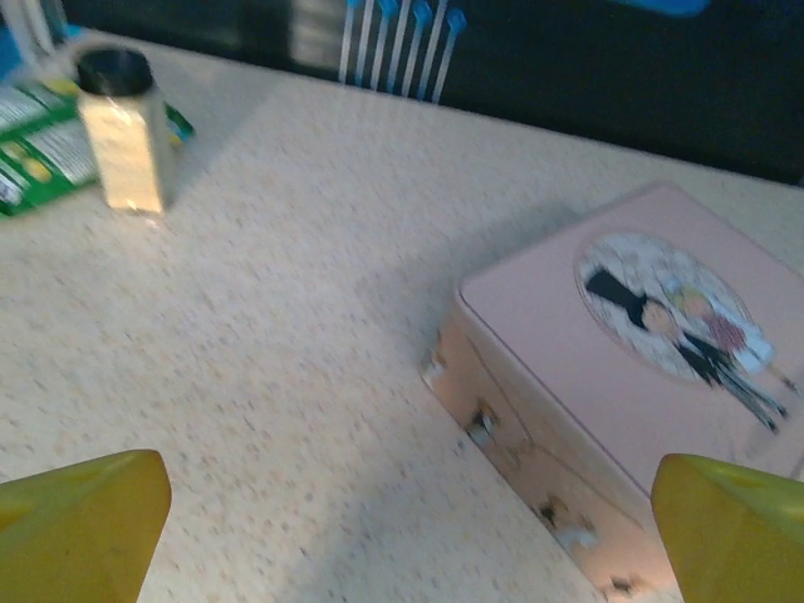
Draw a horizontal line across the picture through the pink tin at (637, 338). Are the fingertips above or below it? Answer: Below.
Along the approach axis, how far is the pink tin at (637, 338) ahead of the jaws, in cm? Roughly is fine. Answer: 16 cm.
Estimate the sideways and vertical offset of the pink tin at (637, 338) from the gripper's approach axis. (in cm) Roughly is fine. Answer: 12 cm right / 7 cm down.
